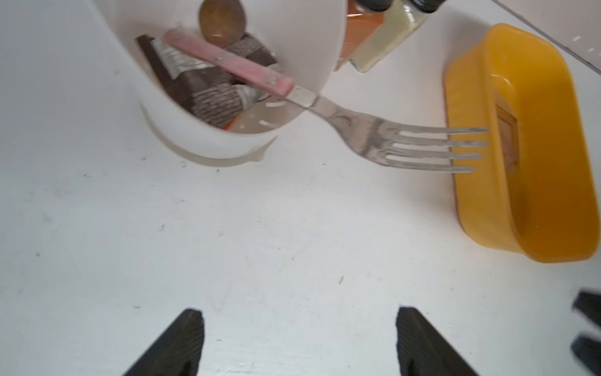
If you stretched a string from the spot at (434, 219) straight to the white bowl located at (295, 6), how long would it be (m)?

0.254 m

If you stretched a string from the pink-handled fork located at (380, 133) straight to the yellow storage box located at (482, 163), how long would it be (m)?

0.207 m

If you stretched a string from the spot at (105, 299) straight to the spot at (365, 125), how long would it be (m)?

0.204 m

If you stretched a string from the spot at (65, 105) straight to the spot at (65, 373), how long would it be (m)?

0.169 m

If you stretched a string from the spot at (45, 46) straight to the spot at (42, 79), how long would it be (m)?

0.025 m

Quick one: depth of the yellow storage box located at (482, 163) (m)?

0.285 m

Estimate how far from the lens the white bowl located at (295, 6) is. Answer in m.

0.170 m

whats closer to the camera the pink-handled fork located at (380, 133) or the spot at (105, 299)

the pink-handled fork located at (380, 133)

